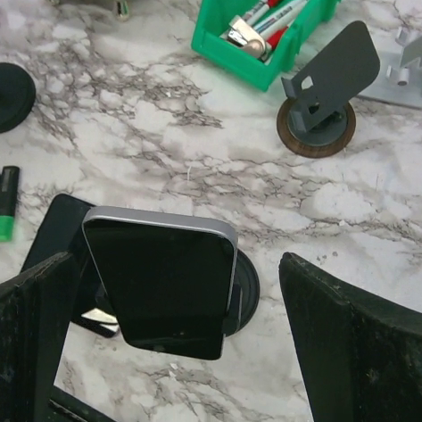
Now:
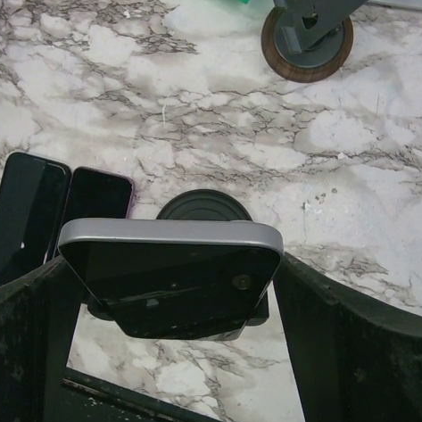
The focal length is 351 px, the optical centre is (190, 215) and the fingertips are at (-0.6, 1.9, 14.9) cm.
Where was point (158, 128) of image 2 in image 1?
[182, 185]
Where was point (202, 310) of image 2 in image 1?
[184, 305]
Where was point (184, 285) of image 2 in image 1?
[167, 273]
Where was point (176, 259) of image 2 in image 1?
[160, 242]
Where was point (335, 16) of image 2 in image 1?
[331, 105]
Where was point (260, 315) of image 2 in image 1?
[232, 315]
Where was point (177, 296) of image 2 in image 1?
[163, 285]
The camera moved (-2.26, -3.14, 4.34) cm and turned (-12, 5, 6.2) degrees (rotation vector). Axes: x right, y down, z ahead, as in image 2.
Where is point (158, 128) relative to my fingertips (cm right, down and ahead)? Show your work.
Match in image 1: (182, 185)
Lens distortion: small
With the camera's turn undone = (182, 185) rotated by (12, -5, -6.2) degrees = (143, 111)
Shift in y = 111 − 128 = -17 px
Pixels from centre = 111 − 215 = -104 px
Depth = (focal length × move down − pixels from centre × move ahead) / shift = (351 × (-3.14) − (-104) × 4.34) / (-17) = (-1102.14 − (-451.36)) / (-17) = -650.78 / (-17) = 38.3 cm
Right of the camera = (x − centre x) × depth / focal length = (158 − 190) × 38.3 / 351 = -3.5 cm
Down from the camera = (y − centre y) × depth / focal length = (128 − 215) × 38.3 / 351 = -9.5 cm
Offset = (right, down, depth) − fingertips = (-3.5, -9.5, 38.3) − (-0.6, 1.9, 14.9) = (-2.9, -11.4, 23.4) cm
Between the fingers? no
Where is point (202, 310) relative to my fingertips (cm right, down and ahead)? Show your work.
Match in image 1: (184, 305)
Lens distortion: small
With the camera's turn undone = (184, 305) rotated by (12, -5, -6.2) degrees = (159, 232)
Shift in y = 232 − 310 = -78 px
Pixels from centre = 232 − 215 = 17 px
Depth = (focal length × move down − pixels from centre × move ahead) / shift = (351 × (-3.14) − 17 × 4.34) / (-78) = (-1102.14 − 73.78) / (-78) = -1175.92 / (-78) = 15.1 cm
Right of the camera = (x − centre x) × depth / focal length = (202 − 190) × 15.1 / 351 = 0.5 cm
Down from the camera = (y − centre y) × depth / focal length = (310 − 215) × 15.1 / 351 = 4.1 cm
Offset = (right, down, depth) − fingertips = (0.5, 4.1, 15.1) − (-0.6, 1.9, 14.9) = (1.1, 2.2, 0.2) cm
Between the fingers? maybe
